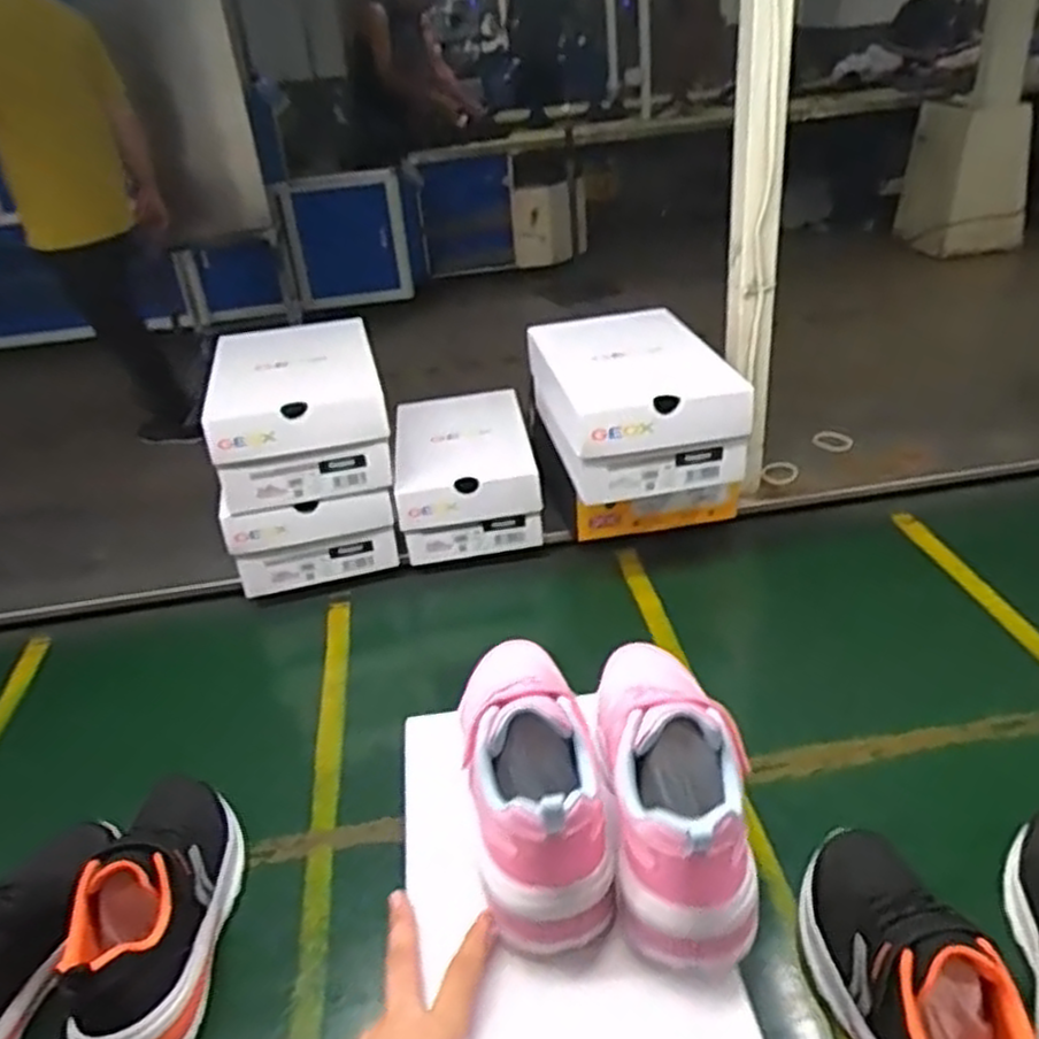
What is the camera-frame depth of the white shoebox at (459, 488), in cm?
109.8
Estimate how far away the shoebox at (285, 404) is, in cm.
101.5
